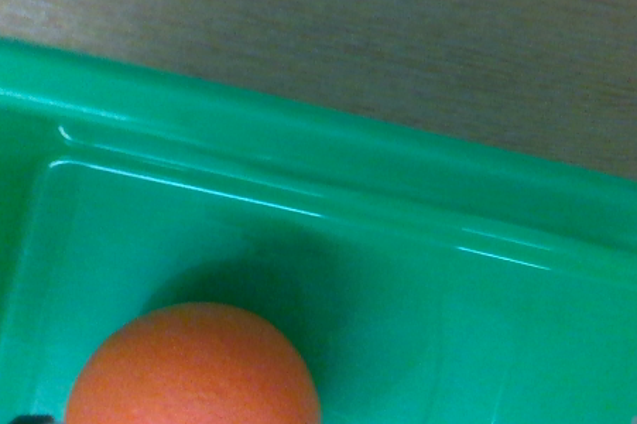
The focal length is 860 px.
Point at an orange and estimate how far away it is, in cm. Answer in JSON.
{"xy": [194, 375], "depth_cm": 22.7}
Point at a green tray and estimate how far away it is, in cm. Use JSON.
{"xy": [472, 297], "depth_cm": 29.0}
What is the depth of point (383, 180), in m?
0.163
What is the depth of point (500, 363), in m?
0.290
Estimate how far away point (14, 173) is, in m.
0.278
